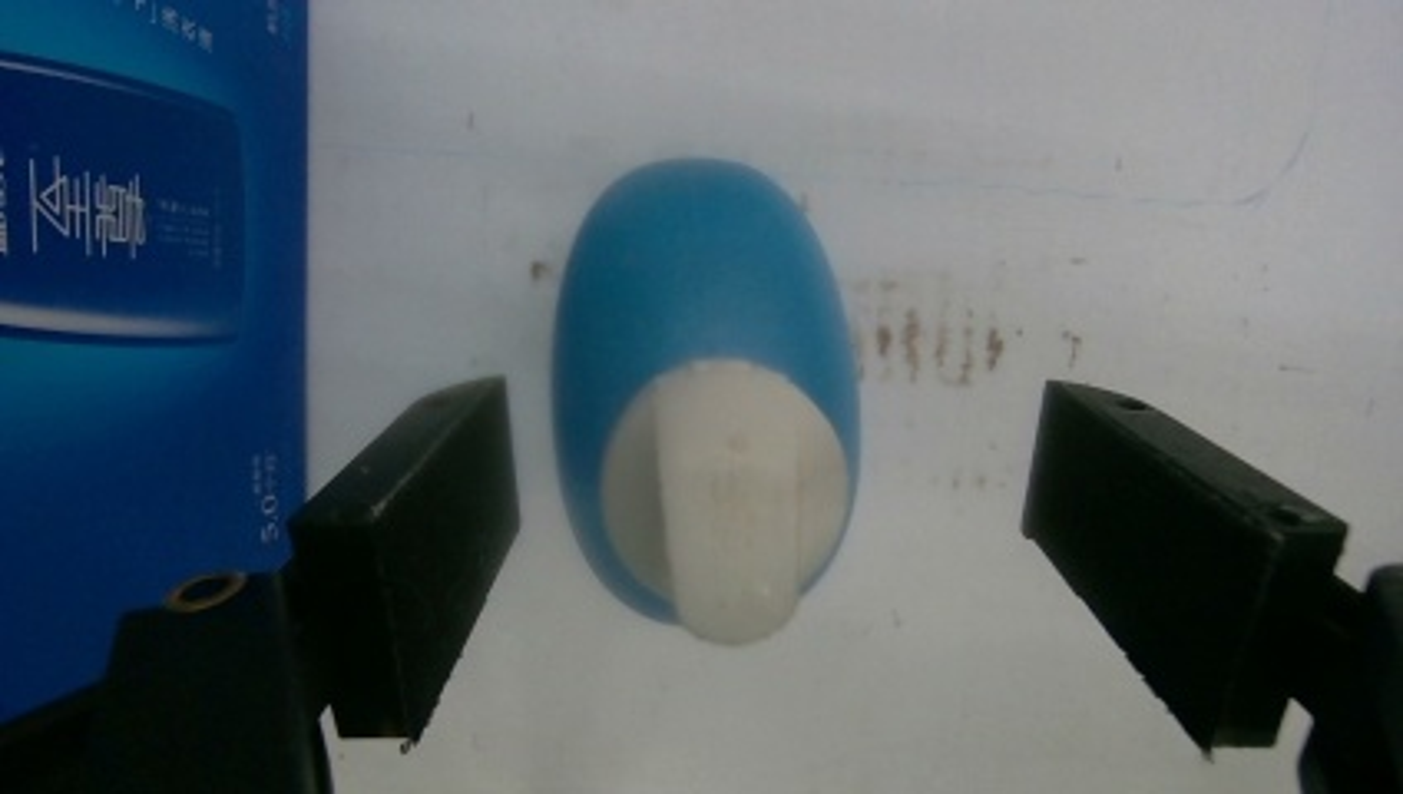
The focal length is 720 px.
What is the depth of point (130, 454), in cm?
17.8
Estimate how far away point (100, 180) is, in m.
0.161
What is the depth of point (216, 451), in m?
0.215
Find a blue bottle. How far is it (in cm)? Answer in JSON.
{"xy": [703, 352], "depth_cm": 10.1}
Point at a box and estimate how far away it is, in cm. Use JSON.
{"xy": [153, 90], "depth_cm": 17.5}
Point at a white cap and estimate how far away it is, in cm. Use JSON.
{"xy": [723, 461], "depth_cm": 8.8}
